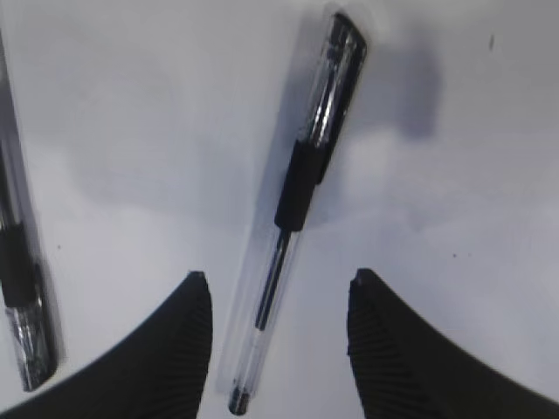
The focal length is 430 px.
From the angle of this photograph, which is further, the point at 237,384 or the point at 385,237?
the point at 237,384

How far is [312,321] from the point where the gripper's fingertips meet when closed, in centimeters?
5.4

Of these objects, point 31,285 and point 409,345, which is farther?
point 31,285

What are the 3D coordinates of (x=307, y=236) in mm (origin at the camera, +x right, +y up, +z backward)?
(9, -16, -155)

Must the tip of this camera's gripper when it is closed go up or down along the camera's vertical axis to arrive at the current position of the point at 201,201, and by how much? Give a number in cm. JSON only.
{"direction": "up", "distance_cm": 2.3}

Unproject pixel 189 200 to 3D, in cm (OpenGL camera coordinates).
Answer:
(-3.2, -0.2, -15.1)

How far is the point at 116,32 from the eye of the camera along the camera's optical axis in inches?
5.20

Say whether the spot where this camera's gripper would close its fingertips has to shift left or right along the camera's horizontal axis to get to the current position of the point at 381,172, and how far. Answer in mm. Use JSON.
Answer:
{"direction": "right", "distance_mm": 35}

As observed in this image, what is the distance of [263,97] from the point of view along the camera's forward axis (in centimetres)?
13.8

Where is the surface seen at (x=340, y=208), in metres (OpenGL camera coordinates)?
(0.021, -0.005, -0.151)

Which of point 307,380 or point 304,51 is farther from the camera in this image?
point 307,380

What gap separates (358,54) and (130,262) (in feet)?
0.355

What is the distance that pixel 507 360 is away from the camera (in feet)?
0.564

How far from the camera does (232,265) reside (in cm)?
15.9

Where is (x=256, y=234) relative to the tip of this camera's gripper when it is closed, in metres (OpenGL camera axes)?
(-0.008, 0.011, -0.034)

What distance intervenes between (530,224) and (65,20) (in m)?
0.167

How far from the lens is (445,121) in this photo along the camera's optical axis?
140mm

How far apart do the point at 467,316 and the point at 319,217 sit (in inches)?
2.78

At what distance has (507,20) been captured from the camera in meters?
0.130

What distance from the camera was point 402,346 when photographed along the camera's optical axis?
0.260ft

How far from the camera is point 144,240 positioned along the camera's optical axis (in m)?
0.156

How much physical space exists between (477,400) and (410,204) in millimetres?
93

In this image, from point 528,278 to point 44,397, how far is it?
15.8 centimetres

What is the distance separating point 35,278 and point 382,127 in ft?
0.441

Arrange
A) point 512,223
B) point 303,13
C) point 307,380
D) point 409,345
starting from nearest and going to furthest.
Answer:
point 409,345 < point 303,13 < point 512,223 < point 307,380

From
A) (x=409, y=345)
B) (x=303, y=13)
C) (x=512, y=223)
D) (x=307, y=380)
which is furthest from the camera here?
(x=307, y=380)

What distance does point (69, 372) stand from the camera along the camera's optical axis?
177 mm
